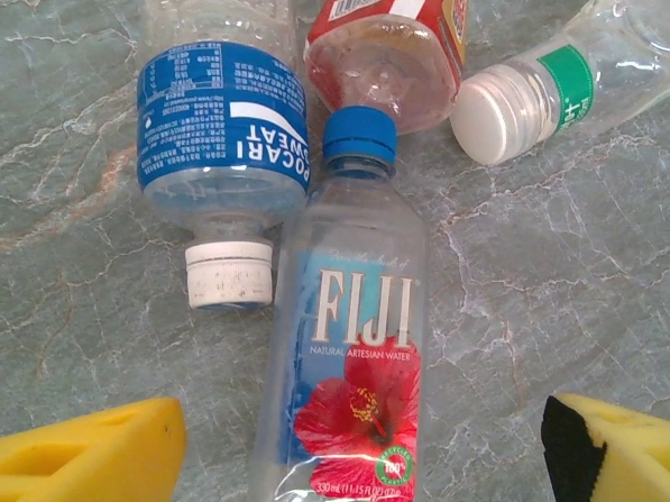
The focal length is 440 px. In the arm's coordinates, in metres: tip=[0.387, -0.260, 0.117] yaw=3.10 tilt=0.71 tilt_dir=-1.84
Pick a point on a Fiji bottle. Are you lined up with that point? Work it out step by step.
Fiji bottle: pixel (352, 366)
Where the gripper would land if lowered vertically: (332, 401)
Offset right in the picture ≈ 0.007 m
Offset up in the picture ≈ 0.010 m
Picture right, in the arm's axes = (cos(yaw), sin(yaw)) = (cos(3.10), sin(3.10)) = (-0.999, 0.042)
Picture up, in the arm's axes = (-sin(yaw), cos(yaw)) = (-0.042, -0.999)
Move = offset right × picture right + offset up × picture up = 0.007 × (-0.999, 0.042) + 0.010 × (-0.042, -0.999) = (-0.007, -0.010) m
Target = tip + move = (0.387, -0.260) + (-0.007, -0.010) = (0.380, -0.270) m
Length of the move = √((-0.007)² + (-0.010)²) = 0.012 m
Lined up (within 0.02 m)? 0.012 < 0.02, so yes
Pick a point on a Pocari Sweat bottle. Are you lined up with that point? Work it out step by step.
Pocari Sweat bottle: pixel (225, 130)
Where the gripper would land if lowered vertically: (332, 401)
Offset right in the picture ≈ -0.037 m
Offset up in the picture ≈ 0.085 m
Picture right, in the arm's axes = (cos(yaw), sin(yaw)) = (cos(3.10), sin(3.10)) = (-0.999, 0.042)
Picture up, in the arm's axes = (-sin(yaw), cos(yaw)) = (-0.042, -0.999)
Move = offset right × picture right + offset up × picture up = -0.037 × (-0.999, 0.042) + 0.085 × (-0.042, -0.999) = (0.033, -0.086) m
Target = tip + move = (0.387, -0.260) + (0.033, -0.086) = (0.420, -0.346) m
Length of the move = √(0.033² + (-0.086)²) = 0.092 m
Lined up (within 0.02 m)? 0.092 ≥ 0.02, so no
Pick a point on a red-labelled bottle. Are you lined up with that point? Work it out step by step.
Red-labelled bottle: pixel (386, 47)
Where the gripper would land if lowered vertically: (332, 401)
Offset right in the picture ≈ 0.019 m
Offset up in the picture ≈ 0.123 m
Picture right, in the arm's axes = (cos(yaw), sin(yaw)) = (cos(3.10), sin(3.10)) = (-0.999, 0.042)
Picture up, in the arm's axes = (-sin(yaw), cos(yaw)) = (-0.042, -0.999)
Move = offset right × picture right + offset up × picture up = 0.019 × (-0.999, 0.042) + 0.123 × (-0.042, -0.999) = (-0.024, -0.122) m
Target = tip + move = (0.387, -0.260) + (-0.024, -0.122) = (0.363, -0.382) m
Length of the move = √((-0.024)² + (-0.122)²) = 0.124 m
Lined up (within 0.02 m)? 0.124 ≥ 0.02, so no
